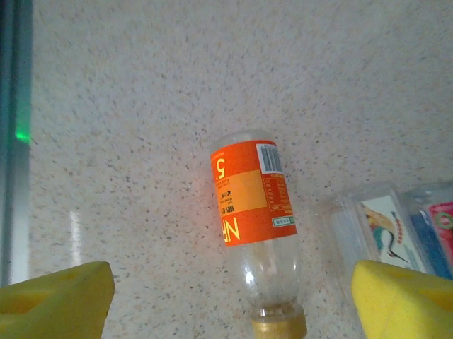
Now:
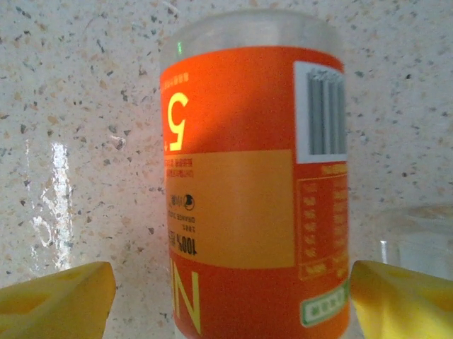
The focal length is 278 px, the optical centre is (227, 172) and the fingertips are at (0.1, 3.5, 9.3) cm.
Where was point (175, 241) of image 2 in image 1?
[225, 210]
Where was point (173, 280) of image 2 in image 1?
[225, 228]
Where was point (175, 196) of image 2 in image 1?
[223, 193]
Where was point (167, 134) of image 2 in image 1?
[217, 173]
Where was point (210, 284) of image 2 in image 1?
[240, 218]
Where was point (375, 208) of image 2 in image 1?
[314, 204]
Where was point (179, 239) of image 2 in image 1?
[226, 208]
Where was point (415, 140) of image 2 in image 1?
[327, 170]
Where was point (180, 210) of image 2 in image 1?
[226, 197]
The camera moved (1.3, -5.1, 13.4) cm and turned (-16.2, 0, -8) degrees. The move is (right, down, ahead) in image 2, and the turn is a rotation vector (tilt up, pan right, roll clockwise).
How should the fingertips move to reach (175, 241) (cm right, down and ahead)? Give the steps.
Same point in image 1: (225, 210)
Lens distortion: small
Without the rotation = (225, 210) rotated by (16.2, 0, 8) degrees = (225, 130)
Disparity in y = 130 - 241 = -111 px
Pixels from centre = 130 - 172 = -42 px
Depth = (focal length * move down - pixels from centre * move ahead) / disparity = (278 * (-5.1) - (-42) * 13.4) / (-111) = (-1417.8 - (-562.8)) / (-111) = -855 / (-111) = 7.7 cm
Right of the camera = (x - centre x) * depth / focal length = (175 - 227) * 7.7 / 278 = -1.4 cm
Down from the camera = (y - centre y) * depth / focal length = (241 - 172) * 7.7 / 278 = 1.9 cm
From the fingertips = (right, down, depth) - fingertips = (-1.4, 1.9, 7.7) - (0.1, 3.5, 9.3) = (-1.5, -1.6, -1.6) cm
Would closing now pinch that exact spot? no
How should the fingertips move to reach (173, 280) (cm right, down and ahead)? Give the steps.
Same point in image 1: (225, 228)
Lens distortion: small
Without the rotation = (225, 228) rotated by (16.2, 0, 8) degrees = (223, 148)
Disparity in y = 148 - 280 = -132 px
Pixels from centre = 148 - 172 = -24 px
Depth = (focal length * move down - pixels from centre * move ahead) / disparity = (278 * (-5.1) - (-24) * 13.4) / (-132) = (-1417.8 - (-321.6)) / (-132) = -1096.2 / (-132) = 8.3 cm
Right of the camera = (x - centre x) * depth / focal length = (173 - 227) * 8.3 / 278 = -1.6 cm
Down from the camera = (y - centre y) * depth / focal length = (280 - 172) * 8.3 / 278 = 3.2 cm
From the fingertips = (right, down, depth) - fingertips = (-1.6, 3.2, 8.3) - (0.1, 3.5, 9.3) = (-1.7, -0.3, -1.0) cm
Would closing now pinch that exact spot? yes
